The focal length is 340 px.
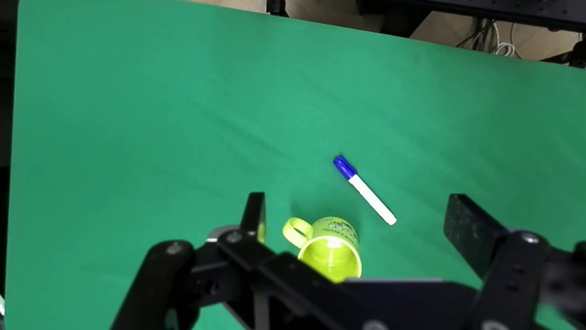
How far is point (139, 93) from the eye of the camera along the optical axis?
0.552 metres

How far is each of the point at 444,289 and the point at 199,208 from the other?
20.25 inches

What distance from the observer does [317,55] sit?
499 millimetres

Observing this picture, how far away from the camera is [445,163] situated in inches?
19.48

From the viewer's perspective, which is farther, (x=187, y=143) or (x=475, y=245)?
(x=187, y=143)

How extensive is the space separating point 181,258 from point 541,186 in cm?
54.3

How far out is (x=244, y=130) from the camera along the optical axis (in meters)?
0.533

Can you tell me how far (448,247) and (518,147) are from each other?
175 millimetres

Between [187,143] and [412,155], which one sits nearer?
[412,155]

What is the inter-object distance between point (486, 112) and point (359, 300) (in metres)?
0.486

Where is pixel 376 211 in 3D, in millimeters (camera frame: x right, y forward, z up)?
(127, 521, -69)

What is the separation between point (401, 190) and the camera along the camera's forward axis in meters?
0.510

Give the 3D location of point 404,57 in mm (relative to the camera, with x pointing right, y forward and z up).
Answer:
(157, 481, 156)

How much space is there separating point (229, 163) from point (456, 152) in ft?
1.137

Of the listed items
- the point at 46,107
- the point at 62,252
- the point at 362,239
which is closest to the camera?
the point at 362,239

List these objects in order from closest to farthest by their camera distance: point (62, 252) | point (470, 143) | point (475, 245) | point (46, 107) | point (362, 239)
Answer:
point (475, 245)
point (470, 143)
point (362, 239)
point (46, 107)
point (62, 252)

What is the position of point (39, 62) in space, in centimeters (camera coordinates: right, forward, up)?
(-43.4, 57.2, 17.8)

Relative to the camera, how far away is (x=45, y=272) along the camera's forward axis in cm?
63.9

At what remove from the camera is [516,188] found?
0.487 meters

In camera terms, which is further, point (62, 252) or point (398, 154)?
point (62, 252)

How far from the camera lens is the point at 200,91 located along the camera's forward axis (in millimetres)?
535

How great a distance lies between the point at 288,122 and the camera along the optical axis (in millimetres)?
520

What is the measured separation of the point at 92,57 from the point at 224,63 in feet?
0.746
